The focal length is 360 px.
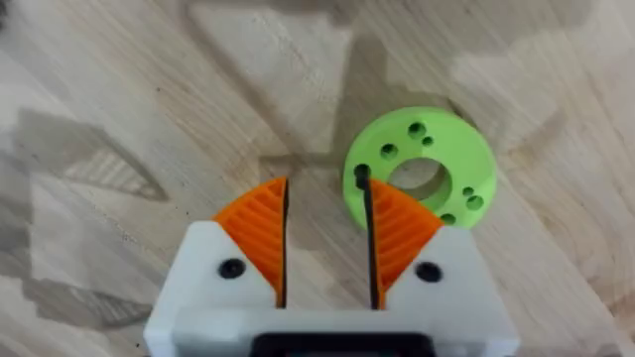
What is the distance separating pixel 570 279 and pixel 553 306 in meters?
0.026

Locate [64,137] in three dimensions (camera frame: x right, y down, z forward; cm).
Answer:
(-16.8, -2.4, 23.7)

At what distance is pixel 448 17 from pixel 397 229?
0.118m

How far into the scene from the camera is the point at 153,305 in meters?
0.290

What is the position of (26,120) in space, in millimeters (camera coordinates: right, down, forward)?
(-191, -34, 235)

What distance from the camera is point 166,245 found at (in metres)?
0.266

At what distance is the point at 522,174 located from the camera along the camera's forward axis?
0.226 meters

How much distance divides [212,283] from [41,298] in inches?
10.14

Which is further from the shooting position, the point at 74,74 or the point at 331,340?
the point at 74,74

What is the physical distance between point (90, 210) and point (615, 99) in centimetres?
34.3

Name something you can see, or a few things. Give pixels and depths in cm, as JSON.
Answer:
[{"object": "small black screw", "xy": [362, 176], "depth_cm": 21.1}]

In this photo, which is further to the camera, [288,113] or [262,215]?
[288,113]

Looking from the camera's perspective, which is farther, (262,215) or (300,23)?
(300,23)

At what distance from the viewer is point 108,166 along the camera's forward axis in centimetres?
24.3

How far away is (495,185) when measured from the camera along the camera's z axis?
23.1 cm

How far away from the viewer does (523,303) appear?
26.6 centimetres

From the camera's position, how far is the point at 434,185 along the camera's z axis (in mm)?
229

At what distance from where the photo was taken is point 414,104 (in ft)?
0.702
